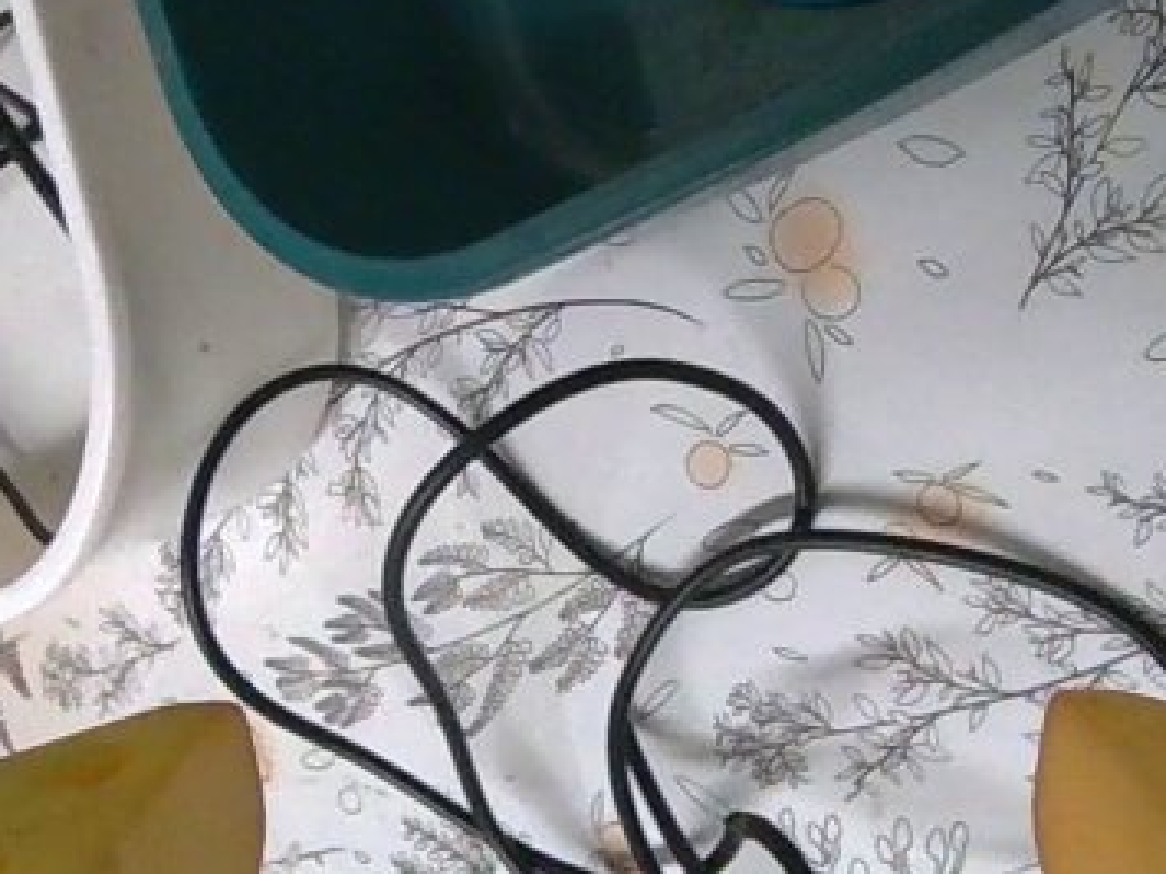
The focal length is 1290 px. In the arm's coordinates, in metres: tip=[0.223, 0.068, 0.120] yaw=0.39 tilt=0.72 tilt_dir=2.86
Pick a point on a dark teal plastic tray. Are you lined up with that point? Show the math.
Dark teal plastic tray: at (438, 77)
Spot straight below the gripper: (1072, 507)
Offset right in the image ≈ -0.101 m
Offset up in the image ≈ 0.067 m
Image right, in the arm's axes = (cos(yaw), sin(yaw)) = (cos(0.39), sin(0.39)) = (0.925, 0.380)
Image up, in the arm's axes = (-sin(yaw), cos(yaw)) = (-0.380, 0.925)
Move = offset right × image right + offset up × image up = -0.101 × (0.925, 0.380) + 0.067 × (-0.380, 0.925) = (-0.119, 0.024) m
Goal = tip + move = (0.223, 0.068) + (-0.119, 0.024) = (0.104, 0.092) m
Length of the move = √((-0.119)² + 0.024²) = 0.121 m
Lined up (within 0.02 m)? 0.121 ≥ 0.02, so no
